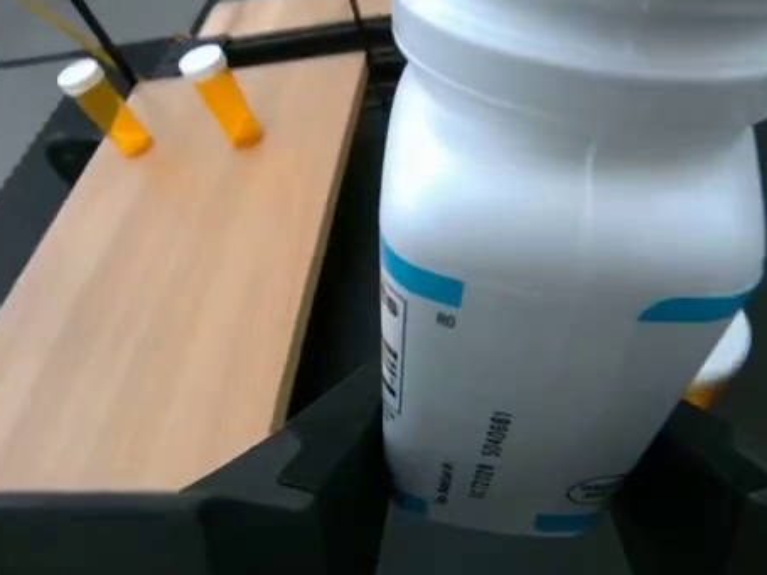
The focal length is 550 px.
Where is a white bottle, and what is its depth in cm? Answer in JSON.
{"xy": [572, 214], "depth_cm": 4.7}
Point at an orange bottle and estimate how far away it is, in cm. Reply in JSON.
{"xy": [204, 68], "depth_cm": 31.6}
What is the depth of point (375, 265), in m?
0.343
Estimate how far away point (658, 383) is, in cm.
6.1
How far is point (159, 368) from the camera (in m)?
0.273
